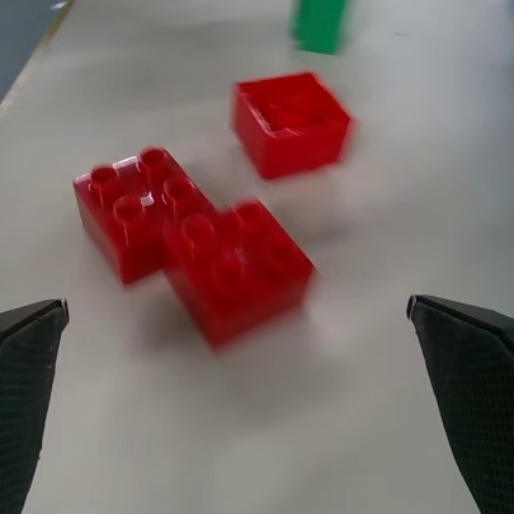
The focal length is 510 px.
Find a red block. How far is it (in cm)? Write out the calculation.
Pixel: (237, 268)
Edges: (211, 215), (265, 320)
Size in pixels = √((265 - 211)² + (320 - 215)²) = 118 px
Actual size ≈ 3.4 cm
Depth = focal length × actual size / size in pixels = 510 × 3.4 / 118 = 14.7 cm
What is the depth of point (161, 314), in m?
0.16
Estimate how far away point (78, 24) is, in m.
0.25
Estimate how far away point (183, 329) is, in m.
0.15
